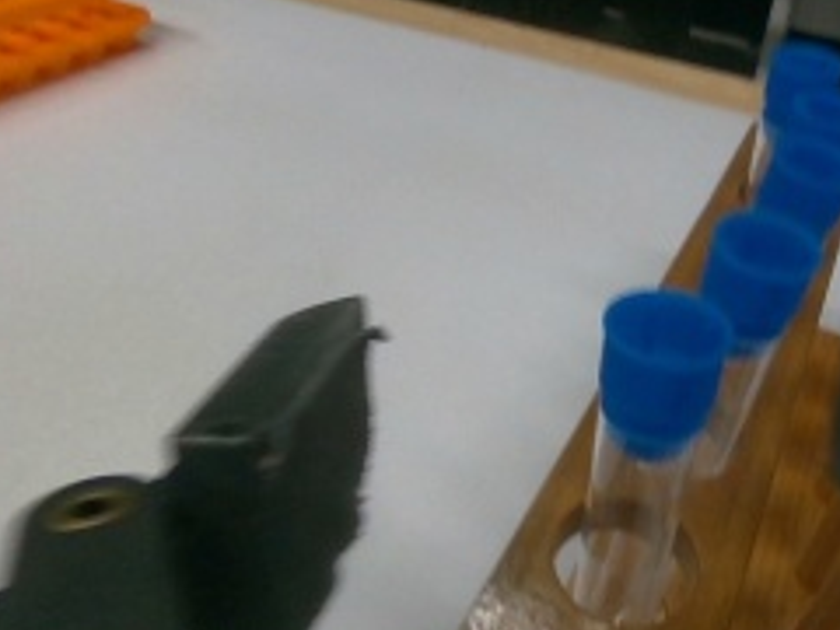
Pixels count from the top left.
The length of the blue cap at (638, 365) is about 2.2 centimeters.
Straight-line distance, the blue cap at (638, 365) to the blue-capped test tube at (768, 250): 3.6 centimeters.
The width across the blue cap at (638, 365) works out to 1.5 centimeters.
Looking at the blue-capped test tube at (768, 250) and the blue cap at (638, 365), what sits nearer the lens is the blue cap.
